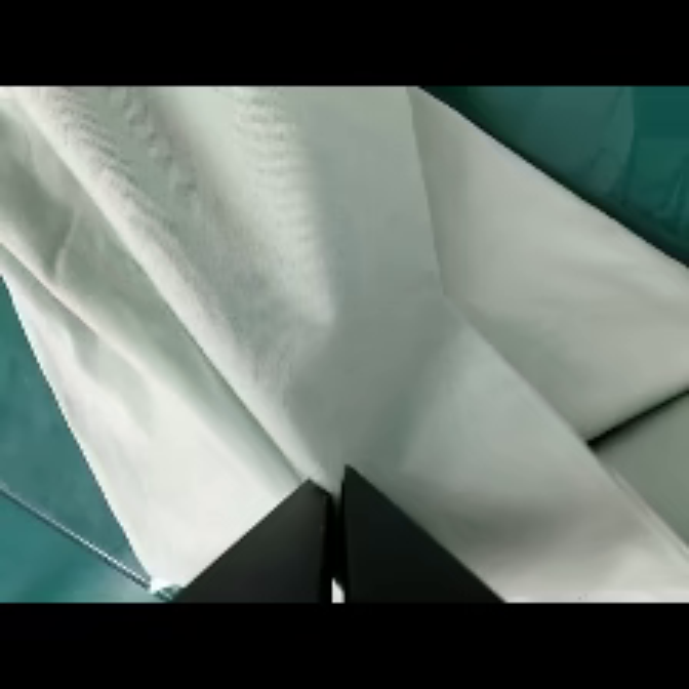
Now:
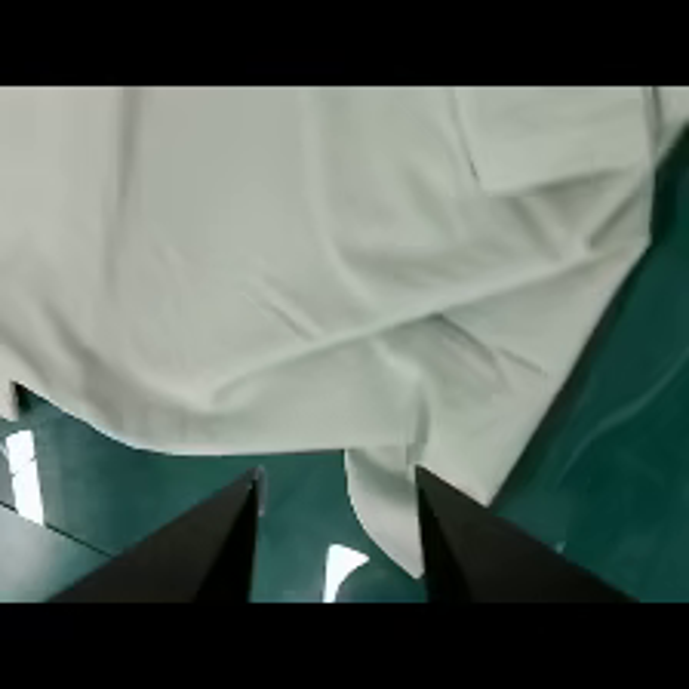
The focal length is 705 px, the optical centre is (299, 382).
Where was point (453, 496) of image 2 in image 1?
on the gripper
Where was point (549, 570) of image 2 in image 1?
on the gripper
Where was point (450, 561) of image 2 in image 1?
on the gripper
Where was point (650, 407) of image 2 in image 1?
out of view
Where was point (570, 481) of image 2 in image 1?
out of view
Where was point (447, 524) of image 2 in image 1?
on the gripper
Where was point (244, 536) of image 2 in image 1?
on the gripper
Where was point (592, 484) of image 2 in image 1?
out of view
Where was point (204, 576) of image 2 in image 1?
on the gripper
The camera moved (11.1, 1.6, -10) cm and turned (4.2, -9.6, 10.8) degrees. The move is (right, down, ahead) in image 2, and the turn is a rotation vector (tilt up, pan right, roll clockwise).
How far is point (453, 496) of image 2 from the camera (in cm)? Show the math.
In image 1: it moves with the camera, so can't triangulate
Depth ≈ 15.1 cm
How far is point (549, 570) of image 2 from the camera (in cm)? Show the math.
In image 1: it moves with the camera, so can't triangulate
Depth ≈ 11.6 cm
